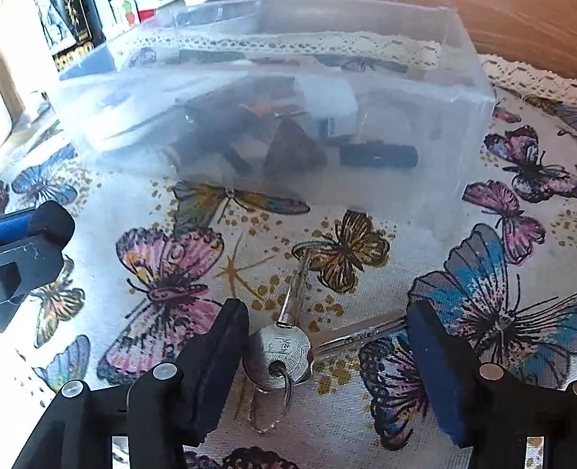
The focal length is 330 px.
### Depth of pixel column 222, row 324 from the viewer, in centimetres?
Somewhere near 10.1 cm.

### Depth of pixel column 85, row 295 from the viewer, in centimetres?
It's about 14.1 cm away.

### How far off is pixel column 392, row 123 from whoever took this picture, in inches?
Pixel column 392, row 123 sits about 4.4 in away.

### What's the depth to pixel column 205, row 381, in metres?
0.076 m, roughly.

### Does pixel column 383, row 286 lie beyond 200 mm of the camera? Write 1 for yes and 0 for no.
0

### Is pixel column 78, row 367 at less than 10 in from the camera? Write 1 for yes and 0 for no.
1

